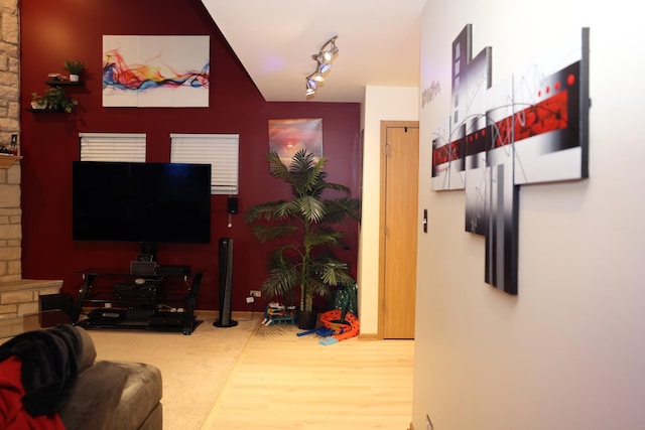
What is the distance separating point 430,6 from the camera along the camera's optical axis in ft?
7.55

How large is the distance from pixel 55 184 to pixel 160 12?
7.61 ft

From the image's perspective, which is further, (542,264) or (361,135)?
(361,135)

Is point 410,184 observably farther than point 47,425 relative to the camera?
Yes

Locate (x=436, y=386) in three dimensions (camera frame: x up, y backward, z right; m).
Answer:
(-0.82, -2.02, 0.55)

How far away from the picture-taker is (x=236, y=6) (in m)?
2.51

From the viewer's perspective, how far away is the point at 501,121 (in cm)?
130

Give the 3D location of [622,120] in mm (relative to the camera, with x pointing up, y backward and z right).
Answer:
(181, -803, 573)

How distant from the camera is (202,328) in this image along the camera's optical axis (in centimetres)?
446

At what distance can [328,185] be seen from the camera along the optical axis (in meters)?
4.48

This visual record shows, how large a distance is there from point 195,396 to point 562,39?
117 inches

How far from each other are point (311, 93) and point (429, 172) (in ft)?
5.62

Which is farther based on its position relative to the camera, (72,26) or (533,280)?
(72,26)

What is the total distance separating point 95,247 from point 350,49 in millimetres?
3711

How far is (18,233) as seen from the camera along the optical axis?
479cm

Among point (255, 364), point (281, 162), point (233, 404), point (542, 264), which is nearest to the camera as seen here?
point (542, 264)

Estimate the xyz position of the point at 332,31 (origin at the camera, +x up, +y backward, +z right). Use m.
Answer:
(1.24, -2.84, 0.06)

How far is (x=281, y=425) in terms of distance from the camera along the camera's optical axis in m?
2.60

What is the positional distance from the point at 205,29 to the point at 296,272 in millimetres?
2946

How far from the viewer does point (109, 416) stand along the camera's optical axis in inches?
60.4

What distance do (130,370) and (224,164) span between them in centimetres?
320

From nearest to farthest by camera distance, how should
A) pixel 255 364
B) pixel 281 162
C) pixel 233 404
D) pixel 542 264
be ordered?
pixel 542 264, pixel 233 404, pixel 255 364, pixel 281 162

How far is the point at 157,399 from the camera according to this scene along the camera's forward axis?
2051mm
